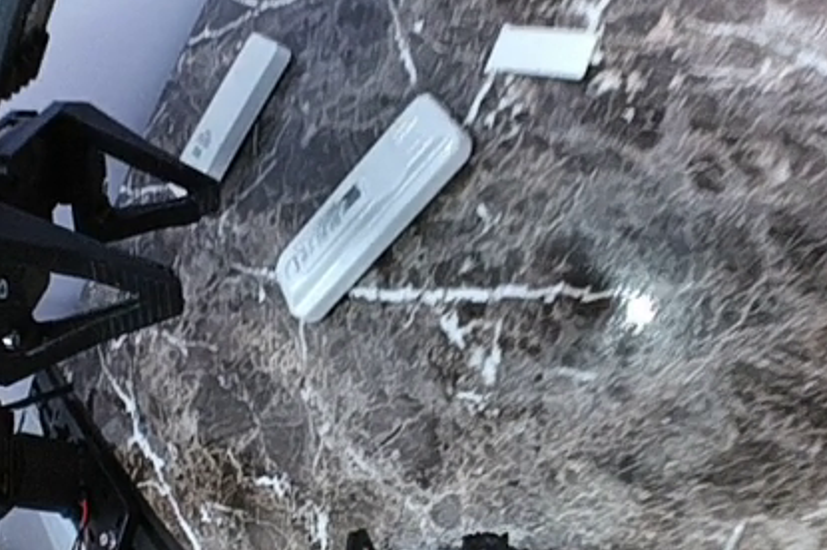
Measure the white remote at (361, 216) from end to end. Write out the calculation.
True size: about 12.8 cm
Opposite edges: (287, 299), (451, 118)
Size in the image = sqrt((451 - 287)^2 + (299 - 118)^2) = 244 px
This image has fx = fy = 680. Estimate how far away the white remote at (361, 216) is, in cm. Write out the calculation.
Depth = focal length * true size / size in the image = 680 * 12.8 / 244 = 35.7 cm
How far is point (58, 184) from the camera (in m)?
0.277
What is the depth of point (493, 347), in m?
0.287
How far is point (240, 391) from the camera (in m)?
0.395
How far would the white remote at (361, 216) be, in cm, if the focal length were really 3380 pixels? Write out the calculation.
Depth = focal length * true size / size in the image = 3380 * 12.8 / 244 = 177.3 cm
